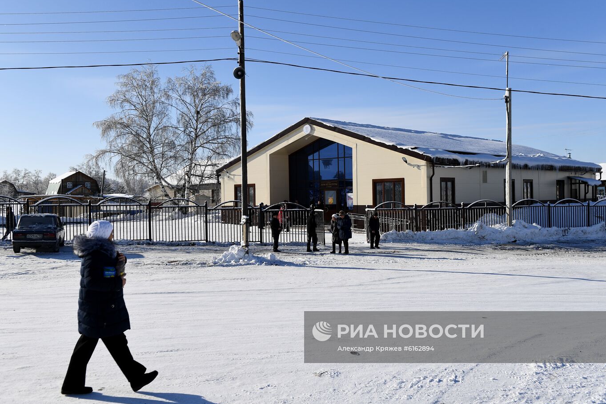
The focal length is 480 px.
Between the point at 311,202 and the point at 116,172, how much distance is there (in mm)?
21050

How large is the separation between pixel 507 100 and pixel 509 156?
8.25 feet

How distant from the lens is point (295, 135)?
102 ft

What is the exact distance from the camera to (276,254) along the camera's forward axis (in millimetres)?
16938

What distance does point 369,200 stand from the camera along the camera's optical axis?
91.7 feet

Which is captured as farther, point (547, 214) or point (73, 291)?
point (547, 214)

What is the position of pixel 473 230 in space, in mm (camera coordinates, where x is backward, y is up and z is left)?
(-21045, -1218, -7429)

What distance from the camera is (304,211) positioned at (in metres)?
20.7

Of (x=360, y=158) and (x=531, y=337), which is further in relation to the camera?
(x=360, y=158)

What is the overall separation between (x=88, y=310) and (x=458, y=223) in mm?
19525

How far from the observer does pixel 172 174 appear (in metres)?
44.0

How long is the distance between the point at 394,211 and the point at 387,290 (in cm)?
1292

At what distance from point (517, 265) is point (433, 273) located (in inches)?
121

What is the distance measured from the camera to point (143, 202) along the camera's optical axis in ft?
163

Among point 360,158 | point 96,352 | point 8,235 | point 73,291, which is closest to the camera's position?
point 96,352

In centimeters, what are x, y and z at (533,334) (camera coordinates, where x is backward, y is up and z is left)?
(-662, -182, -316)

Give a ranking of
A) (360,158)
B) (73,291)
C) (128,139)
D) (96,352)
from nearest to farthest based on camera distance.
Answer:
(96,352)
(73,291)
(360,158)
(128,139)

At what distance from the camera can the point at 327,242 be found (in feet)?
69.6

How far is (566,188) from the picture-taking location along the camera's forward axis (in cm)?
3558

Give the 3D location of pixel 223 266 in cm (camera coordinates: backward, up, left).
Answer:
(-1407, -189, 230)

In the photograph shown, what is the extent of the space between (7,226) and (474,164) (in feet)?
76.7

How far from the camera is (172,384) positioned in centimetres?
497

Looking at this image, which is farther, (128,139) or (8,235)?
(128,139)
